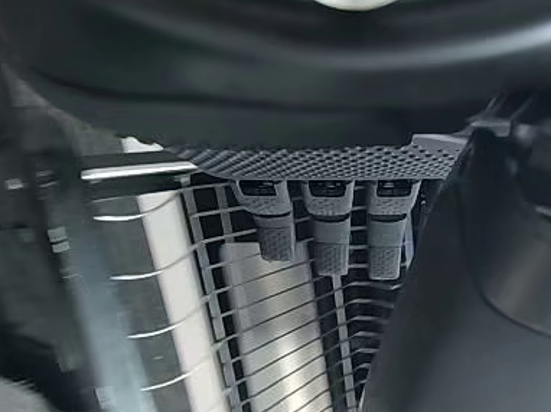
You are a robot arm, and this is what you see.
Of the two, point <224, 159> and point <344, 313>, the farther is point <344, 313>.
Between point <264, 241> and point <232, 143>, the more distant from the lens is point <264, 241>.
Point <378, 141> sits 6.6 cm from the camera.
